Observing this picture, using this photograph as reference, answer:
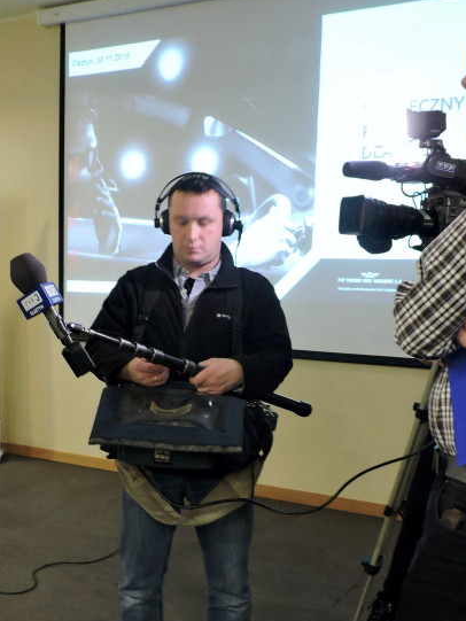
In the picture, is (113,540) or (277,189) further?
(277,189)

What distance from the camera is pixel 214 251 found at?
2.12 metres

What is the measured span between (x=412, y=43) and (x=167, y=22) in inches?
64.9

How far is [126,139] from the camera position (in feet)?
17.2

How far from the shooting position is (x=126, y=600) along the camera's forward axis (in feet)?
6.60

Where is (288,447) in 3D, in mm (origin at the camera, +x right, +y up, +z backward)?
(363, -895, -4716)

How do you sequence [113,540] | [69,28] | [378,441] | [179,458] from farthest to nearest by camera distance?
[69,28] > [378,441] > [113,540] > [179,458]

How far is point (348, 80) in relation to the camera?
4.48 m

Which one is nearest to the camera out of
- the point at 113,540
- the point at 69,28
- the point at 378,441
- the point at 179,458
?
the point at 179,458

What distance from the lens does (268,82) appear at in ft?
15.5

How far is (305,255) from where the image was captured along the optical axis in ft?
15.1

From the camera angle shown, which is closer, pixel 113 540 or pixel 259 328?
pixel 259 328

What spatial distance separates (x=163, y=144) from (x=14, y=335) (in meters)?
1.95

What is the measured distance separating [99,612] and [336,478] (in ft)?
6.94

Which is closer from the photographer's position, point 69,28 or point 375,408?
point 375,408

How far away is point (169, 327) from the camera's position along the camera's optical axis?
207 cm

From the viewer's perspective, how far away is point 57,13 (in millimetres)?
5367

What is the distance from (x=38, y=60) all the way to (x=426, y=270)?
5118 mm

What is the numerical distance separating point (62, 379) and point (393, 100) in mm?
3018

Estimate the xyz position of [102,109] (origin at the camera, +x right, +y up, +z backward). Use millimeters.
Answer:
(-929, 1403, -5307)

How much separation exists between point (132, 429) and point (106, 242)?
11.8 feet

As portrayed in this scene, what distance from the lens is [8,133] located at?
5.70m

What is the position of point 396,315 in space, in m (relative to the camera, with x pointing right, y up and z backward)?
(0.25, -0.01, -1.15)
